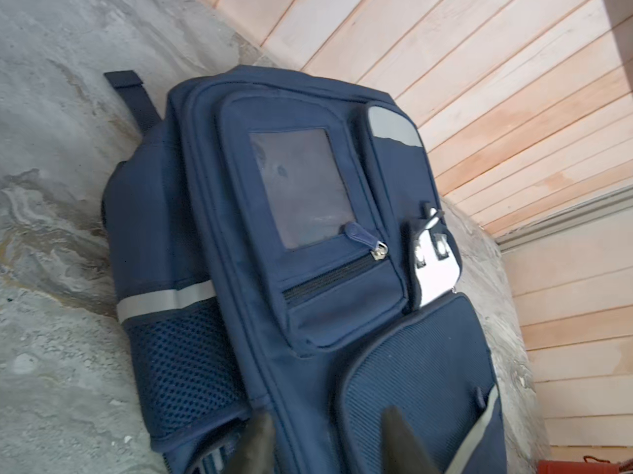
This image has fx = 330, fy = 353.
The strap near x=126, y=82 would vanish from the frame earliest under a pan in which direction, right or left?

right

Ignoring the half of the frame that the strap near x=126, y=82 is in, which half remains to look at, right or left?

right

